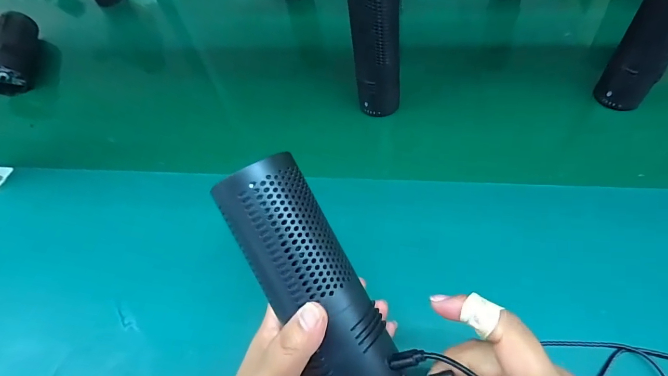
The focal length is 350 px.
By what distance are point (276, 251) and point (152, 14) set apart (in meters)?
0.798

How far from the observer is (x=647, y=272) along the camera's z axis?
0.353 m

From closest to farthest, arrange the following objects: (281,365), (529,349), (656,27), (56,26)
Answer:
(529,349)
(281,365)
(656,27)
(56,26)

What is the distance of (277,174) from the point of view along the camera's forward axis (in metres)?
0.207

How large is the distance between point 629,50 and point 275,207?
43.9cm

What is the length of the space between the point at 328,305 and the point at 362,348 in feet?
0.103

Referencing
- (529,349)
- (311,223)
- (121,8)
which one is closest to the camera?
(529,349)

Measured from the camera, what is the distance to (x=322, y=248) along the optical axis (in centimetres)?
21.0

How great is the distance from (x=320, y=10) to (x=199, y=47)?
351 millimetres

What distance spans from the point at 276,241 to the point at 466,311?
108 millimetres

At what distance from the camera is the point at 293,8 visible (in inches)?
26.66

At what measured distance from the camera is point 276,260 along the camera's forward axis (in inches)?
7.95

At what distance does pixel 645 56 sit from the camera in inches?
14.30

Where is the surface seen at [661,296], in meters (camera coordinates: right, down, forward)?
(0.335, 0.111, 0.342)

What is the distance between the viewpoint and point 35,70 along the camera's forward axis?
1.989ft

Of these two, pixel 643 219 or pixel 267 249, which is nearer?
pixel 267 249

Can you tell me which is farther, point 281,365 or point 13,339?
point 13,339

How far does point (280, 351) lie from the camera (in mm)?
191

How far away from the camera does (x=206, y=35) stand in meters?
0.830

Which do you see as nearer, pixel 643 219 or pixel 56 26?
pixel 643 219

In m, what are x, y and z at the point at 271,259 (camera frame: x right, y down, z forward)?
(-0.034, 0.040, 0.203)

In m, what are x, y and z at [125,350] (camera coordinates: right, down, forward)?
(-0.183, 0.144, 0.335)

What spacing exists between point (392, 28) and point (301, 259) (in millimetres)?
286
